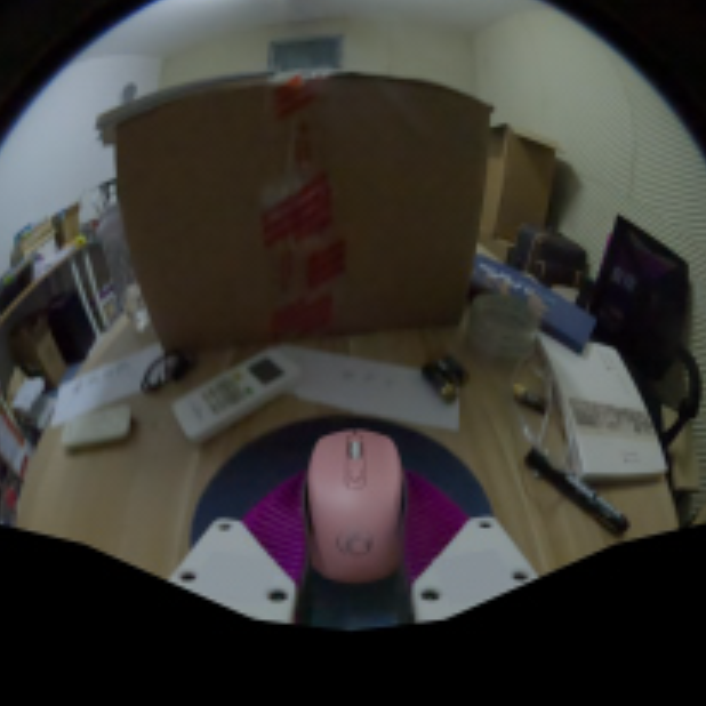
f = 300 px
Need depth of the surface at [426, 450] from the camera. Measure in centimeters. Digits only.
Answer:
24.0
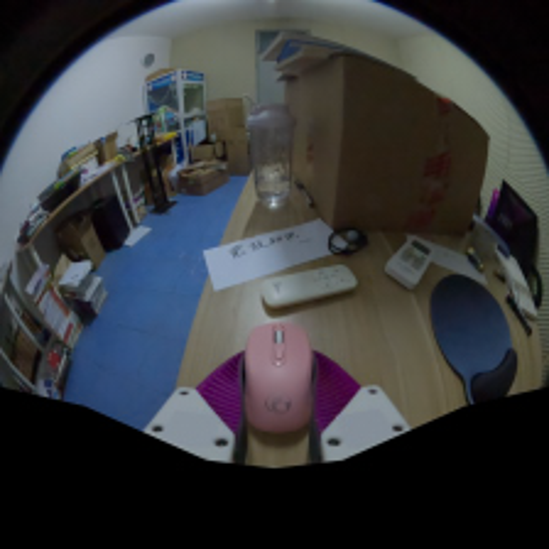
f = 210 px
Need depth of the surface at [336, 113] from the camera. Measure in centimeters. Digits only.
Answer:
23.7
